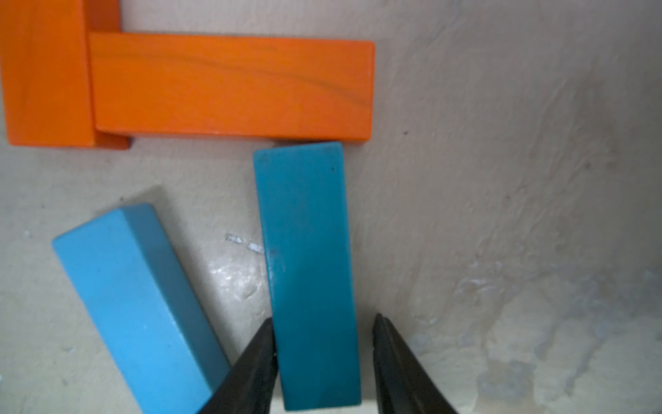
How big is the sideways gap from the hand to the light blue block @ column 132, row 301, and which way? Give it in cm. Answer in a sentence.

To line the gripper up with the light blue block @ column 132, row 301, it needs to move 6.9 centimetres to the left.

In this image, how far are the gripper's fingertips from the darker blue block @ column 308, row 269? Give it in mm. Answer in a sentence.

The darker blue block @ column 308, row 269 lies roughly 36 millimetres from the fingertips.

